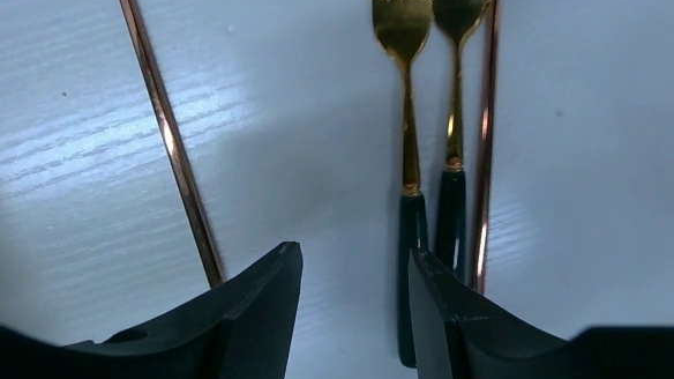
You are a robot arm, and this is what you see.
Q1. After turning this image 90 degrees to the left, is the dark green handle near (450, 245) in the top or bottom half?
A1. top

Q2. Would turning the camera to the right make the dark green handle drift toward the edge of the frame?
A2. no

